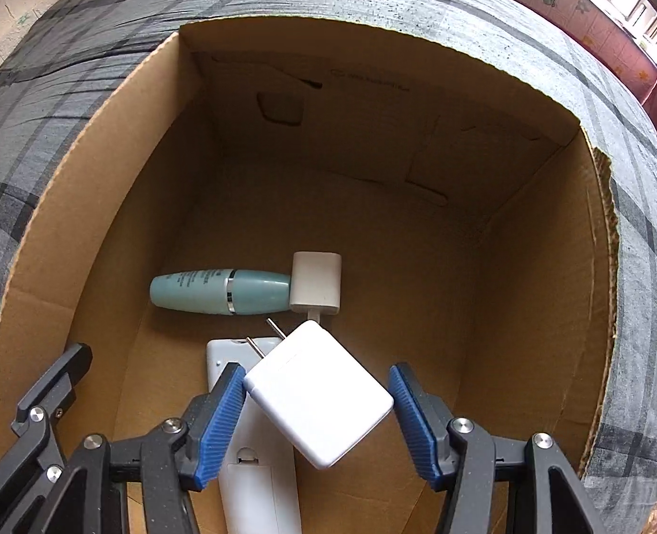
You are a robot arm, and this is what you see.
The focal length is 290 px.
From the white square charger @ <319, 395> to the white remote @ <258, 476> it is 7.5 cm.
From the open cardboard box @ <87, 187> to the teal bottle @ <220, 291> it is 9.0 cm.
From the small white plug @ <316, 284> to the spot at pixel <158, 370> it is 11.9 cm.
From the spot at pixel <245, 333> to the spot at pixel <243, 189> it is 9.9 cm.
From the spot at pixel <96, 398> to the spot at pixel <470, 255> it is 26.5 cm.
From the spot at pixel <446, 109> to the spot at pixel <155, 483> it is 18.4 cm.
